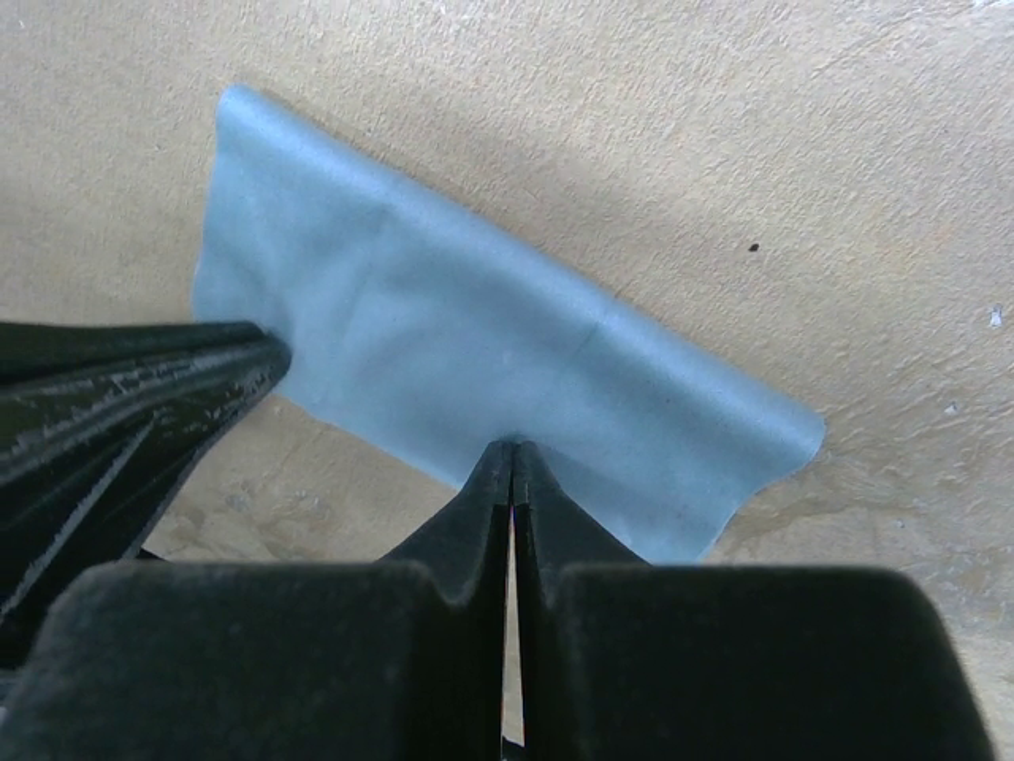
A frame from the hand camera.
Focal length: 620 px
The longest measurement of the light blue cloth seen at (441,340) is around 0.14 meters.
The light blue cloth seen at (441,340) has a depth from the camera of 0.14 meters.
